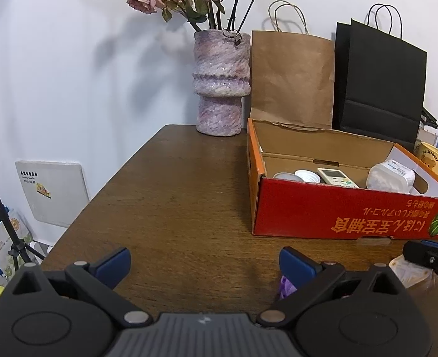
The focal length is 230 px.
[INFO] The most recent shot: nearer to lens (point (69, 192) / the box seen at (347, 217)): box seen at (347, 217)
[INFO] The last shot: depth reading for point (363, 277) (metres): 0.079
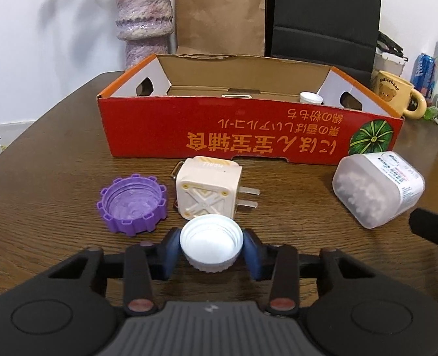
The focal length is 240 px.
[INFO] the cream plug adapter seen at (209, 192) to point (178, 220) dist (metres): 0.041
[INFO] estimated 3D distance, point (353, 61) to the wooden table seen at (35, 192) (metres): 0.624
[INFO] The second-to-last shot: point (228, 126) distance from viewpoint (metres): 0.520
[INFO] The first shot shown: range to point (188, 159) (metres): 0.410
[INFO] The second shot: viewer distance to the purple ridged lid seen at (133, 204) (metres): 0.173
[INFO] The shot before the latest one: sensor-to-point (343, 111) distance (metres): 0.471
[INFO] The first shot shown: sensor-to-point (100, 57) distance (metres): 0.559
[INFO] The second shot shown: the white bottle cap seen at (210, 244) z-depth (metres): 0.136
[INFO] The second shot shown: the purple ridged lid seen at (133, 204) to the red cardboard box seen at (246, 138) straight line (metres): 0.123
